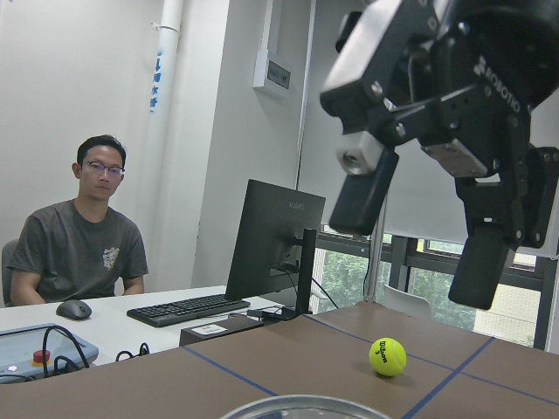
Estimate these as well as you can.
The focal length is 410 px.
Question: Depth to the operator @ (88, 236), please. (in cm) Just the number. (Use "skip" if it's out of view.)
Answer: 159

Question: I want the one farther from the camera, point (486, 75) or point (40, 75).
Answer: point (40, 75)

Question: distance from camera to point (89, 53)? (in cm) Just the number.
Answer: 229

